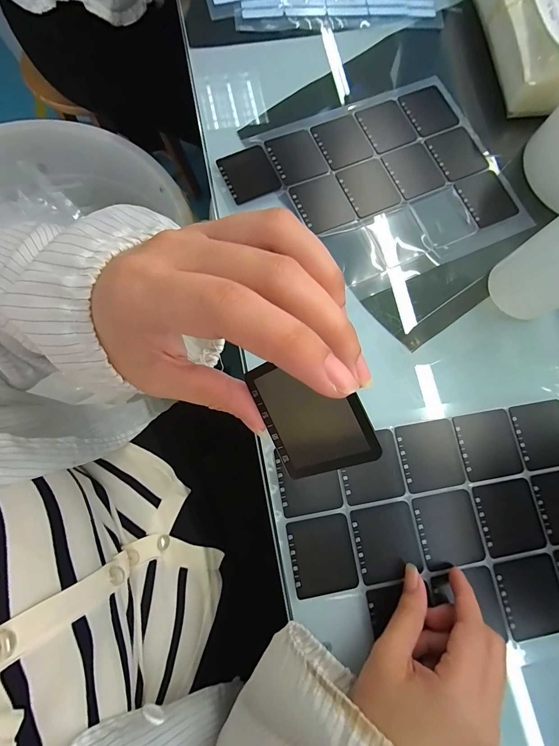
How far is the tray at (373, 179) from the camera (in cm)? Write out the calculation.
Endpoints: (234, 204), (458, 107)
Physical size ≈ 24.4 cm
Size in the image = sqrt((458 - 234)^2 + (204 - 107)^2) = 244 px
Focal length ≈ 330 px
Distance = focal length * physical size / size in the image = 330 * 24.4 / 244 = 33.0 cm
